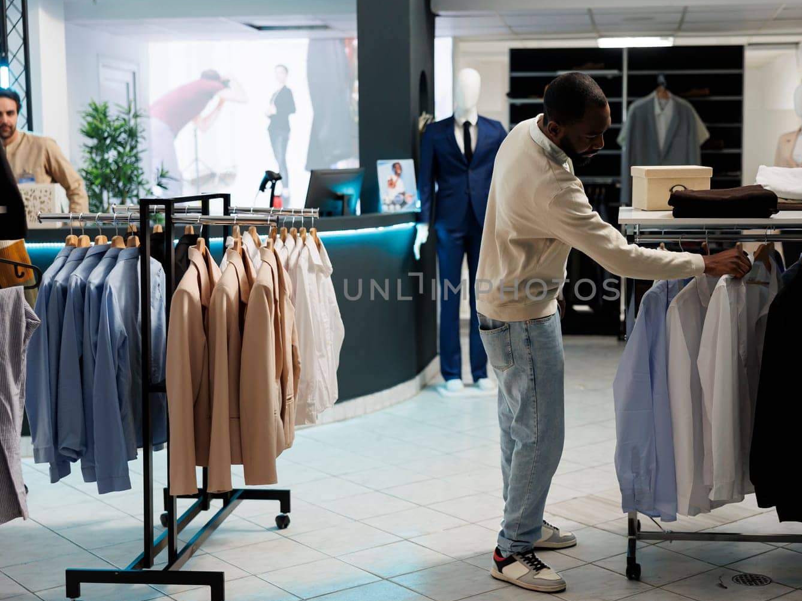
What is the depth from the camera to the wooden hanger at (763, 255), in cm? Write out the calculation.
Edge pixels: (769, 242), (767, 270)
Physical size across the line of sight ≈ 9.0 cm
Size in pixels = √((769 - 767)² + (270 - 242)²) = 28 px
Focal length ≈ 950 px
Distance = focal length · physical size / size in pixels = 950 · 9.0 / 28 = 305.4 cm
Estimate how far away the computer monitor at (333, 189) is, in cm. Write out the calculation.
Edge pixels: (307, 191), (361, 191)
Physical size across the line of sight ≈ 30.9 cm
Size in pixels = 361 - 307 = 54 px
Distance = focal length · physical size / size in pixels = 950 · 30.9 / 54 = 543.6 cm
